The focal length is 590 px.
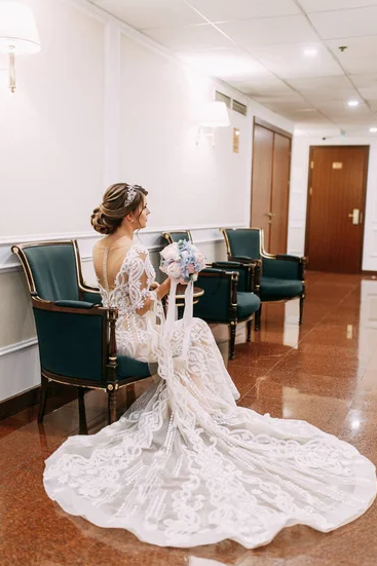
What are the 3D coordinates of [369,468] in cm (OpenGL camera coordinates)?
(88, -91, -288)

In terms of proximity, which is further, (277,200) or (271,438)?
(277,200)

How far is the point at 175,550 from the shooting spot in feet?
7.21

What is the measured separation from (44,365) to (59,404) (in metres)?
0.56

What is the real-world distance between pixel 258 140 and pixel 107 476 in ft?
19.6

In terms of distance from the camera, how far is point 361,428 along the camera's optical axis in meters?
3.47

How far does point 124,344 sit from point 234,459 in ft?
2.77

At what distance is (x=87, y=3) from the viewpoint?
407 centimetres

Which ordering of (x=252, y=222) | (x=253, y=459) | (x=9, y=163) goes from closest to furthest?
(x=253, y=459) → (x=9, y=163) → (x=252, y=222)

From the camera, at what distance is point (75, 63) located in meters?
4.00

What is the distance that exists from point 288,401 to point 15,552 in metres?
2.19

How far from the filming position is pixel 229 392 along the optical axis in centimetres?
336

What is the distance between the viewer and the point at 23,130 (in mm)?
3558

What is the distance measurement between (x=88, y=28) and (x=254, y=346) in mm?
3006

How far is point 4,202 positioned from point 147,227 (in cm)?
191

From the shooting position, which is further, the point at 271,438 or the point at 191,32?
the point at 191,32

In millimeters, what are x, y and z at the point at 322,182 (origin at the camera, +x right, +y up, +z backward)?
(2599, 1959, -11471)

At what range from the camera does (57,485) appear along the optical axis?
2.66 metres

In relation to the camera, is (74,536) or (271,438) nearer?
(74,536)

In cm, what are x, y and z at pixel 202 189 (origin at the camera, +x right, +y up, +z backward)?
(15, 100, -630)

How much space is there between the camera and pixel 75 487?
8.56 feet

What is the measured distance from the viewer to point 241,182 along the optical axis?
24.2 feet

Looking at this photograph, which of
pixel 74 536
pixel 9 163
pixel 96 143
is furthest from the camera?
pixel 96 143
